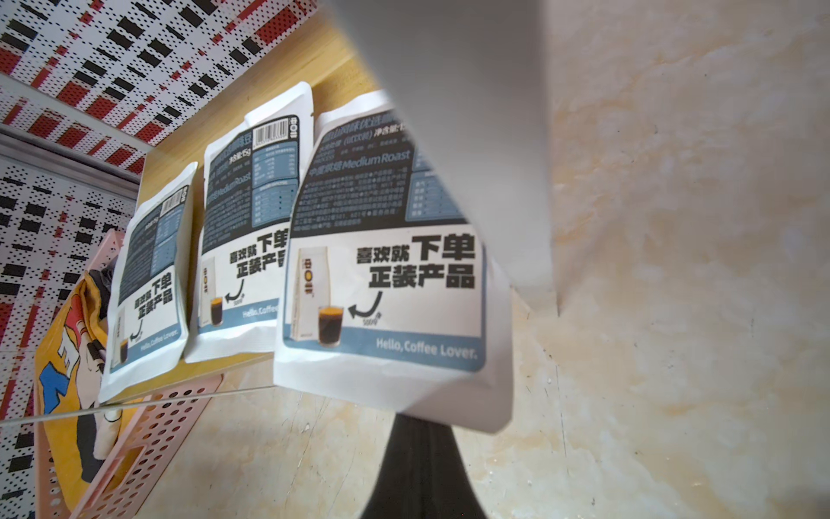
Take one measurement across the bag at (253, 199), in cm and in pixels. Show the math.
Physical size ≈ 12.6 cm
Opposite edges: (238, 353), (263, 105)
Apparent size = √((263 − 238)² + (353 − 105)²) = 249 px
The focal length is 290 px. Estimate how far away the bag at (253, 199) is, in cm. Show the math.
Distance = focal length × physical size / apparent size = 290 × 12.6 / 249 = 14.7 cm
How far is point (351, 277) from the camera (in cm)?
11.0
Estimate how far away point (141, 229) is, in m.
0.213
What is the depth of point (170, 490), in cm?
38.8
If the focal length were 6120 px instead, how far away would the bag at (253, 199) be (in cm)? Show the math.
Distance = focal length × physical size / apparent size = 6120 × 12.6 / 249 = 309.7 cm
